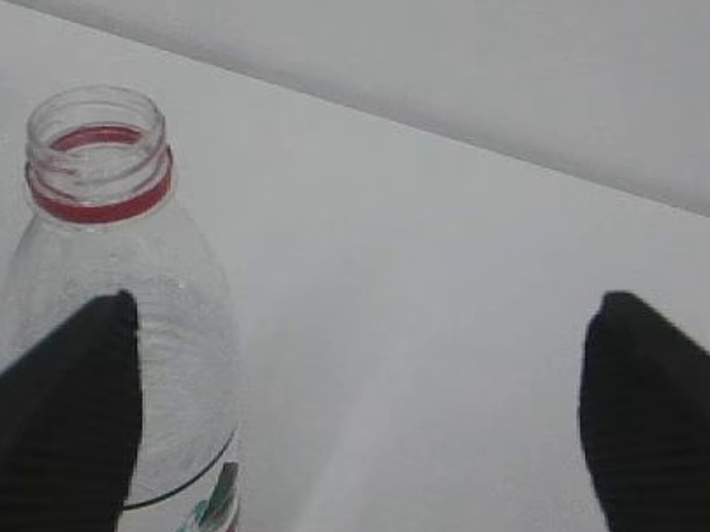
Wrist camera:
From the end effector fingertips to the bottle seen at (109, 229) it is 8.8cm.
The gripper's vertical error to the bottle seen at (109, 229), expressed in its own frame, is 2.2cm down.
